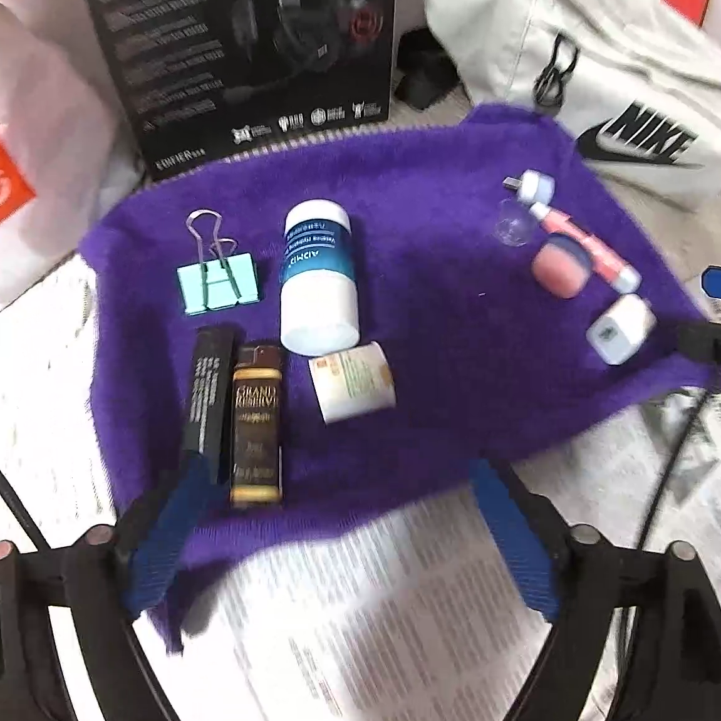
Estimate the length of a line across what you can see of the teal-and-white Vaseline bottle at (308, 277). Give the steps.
Real size ≈ 3.5 cm
Edges: (280, 278), (354, 277)
Size in pixels = √((354 - 280)² + (278 - 277)²) = 74 px
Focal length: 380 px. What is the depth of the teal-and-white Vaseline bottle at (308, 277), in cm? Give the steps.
Depth = focal length · real size / size in pixels = 380 · 3.5 / 74 = 18.0 cm
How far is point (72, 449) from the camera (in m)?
0.176
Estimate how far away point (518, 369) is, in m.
0.186
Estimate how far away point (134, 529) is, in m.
0.069
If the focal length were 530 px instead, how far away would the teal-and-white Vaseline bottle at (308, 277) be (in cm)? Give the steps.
Depth = focal length · real size / size in pixels = 530 · 3.5 / 74 = 25.1 cm
